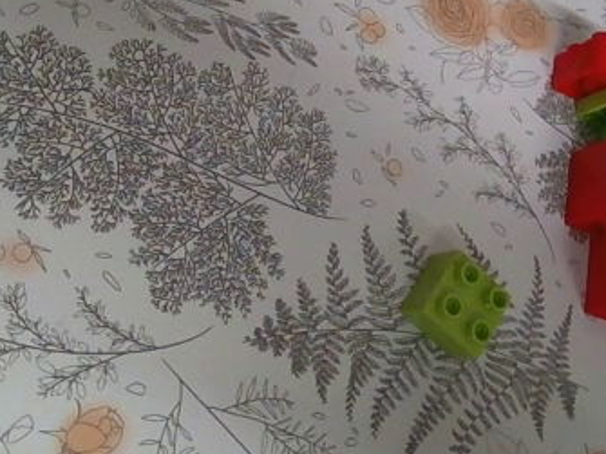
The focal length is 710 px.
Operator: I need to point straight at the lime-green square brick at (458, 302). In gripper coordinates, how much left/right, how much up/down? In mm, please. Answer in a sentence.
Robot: Move the gripper 76 millimeters to the right and 114 millimeters down.
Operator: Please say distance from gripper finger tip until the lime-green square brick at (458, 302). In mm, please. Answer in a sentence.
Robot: It's 205 millimeters.
